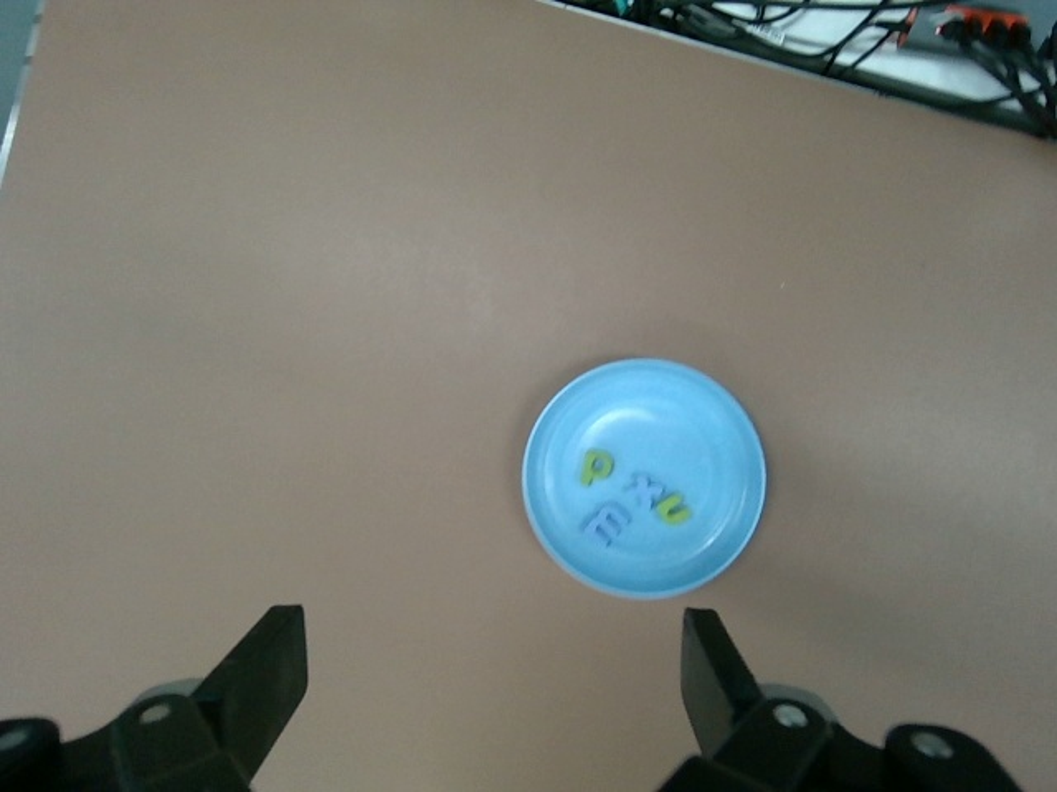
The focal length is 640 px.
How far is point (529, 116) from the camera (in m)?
0.557
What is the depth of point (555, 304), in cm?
56.1
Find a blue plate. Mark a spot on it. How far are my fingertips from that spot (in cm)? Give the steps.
Where the fingertips would meet: pixel (493, 644), depth ≈ 16.4 cm
Blue plate: pixel (644, 474), depth ≈ 54.7 cm
Forward = object depth - fingertip depth = 54.7 - 16.4 = 38.3 cm
Right of the fingertips ≈ 10.5 cm
Down from the fingertips ≈ -0.1 cm
Distance = √(forward² + right² + down²) = √(38.3² + 10.5² + (-0.1)²) = 39.7 cm
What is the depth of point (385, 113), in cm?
57.5
